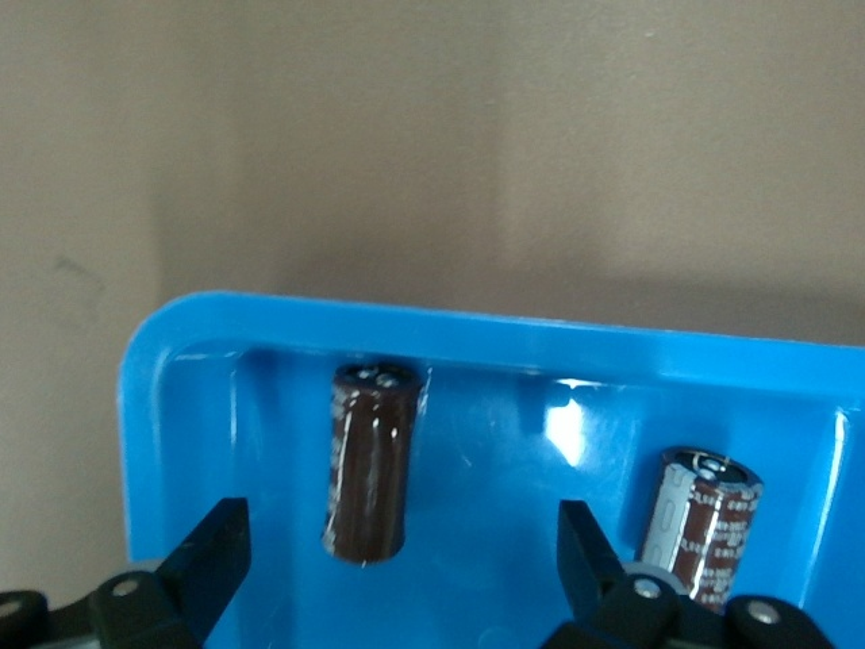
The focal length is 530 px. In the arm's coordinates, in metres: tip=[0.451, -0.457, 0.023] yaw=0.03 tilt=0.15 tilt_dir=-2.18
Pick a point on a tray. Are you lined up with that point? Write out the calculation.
Tray: at (539, 338)
Going straight down, the gripper lands at: (406, 517)
Error right in the image: about 0.040 m
Error up in the image: about 0.061 m
Image right, in the arm's axes = (cos(yaw), sin(yaw)) = (cos(0.03), sin(0.03)) = (1.000, 0.030)
Image up, in the arm's axes = (-sin(yaw), cos(yaw)) = (-0.030, 1.000)
Move = error right * image right + error up * image up = 0.040 * (1.000, 0.030) + 0.061 * (-0.030, 1.000) = (0.038, 0.062) m
Target = tip + move = (0.451, -0.457) + (0.038, 0.062) = (0.489, -0.395) m
Distance to move = sqrt(0.038^2 + 0.062^2) = 0.073 m
Lined up (within 0.02 m)? 0.073 >= 0.02, so no
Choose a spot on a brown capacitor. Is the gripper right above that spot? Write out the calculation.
Brown capacitor: at (368, 460)
Going straight down, the gripper lands at: (406, 517)
Error right in the image: about -0.010 m
Error up in the image: about 0.024 m
Image right, in the arm's axes = (cos(yaw), sin(yaw)) = (cos(0.03), sin(0.03)) = (1.000, 0.030)
Image up, in the arm's axes = (-sin(yaw), cos(yaw)) = (-0.030, 1.000)
Move = error right * image right + error up * image up = -0.010 * (1.000, 0.030) + 0.024 * (-0.030, 1.000) = (-0.011, 0.024) m
Target = tip + move = (0.451, -0.457) + (-0.011, 0.024) = (0.440, -0.433) m
Distance to move = sqrt((-0.011)^2 + 0.024^2) = 0.026 m
Lined up (within 0.02 m)? 0.026 >= 0.02, so no
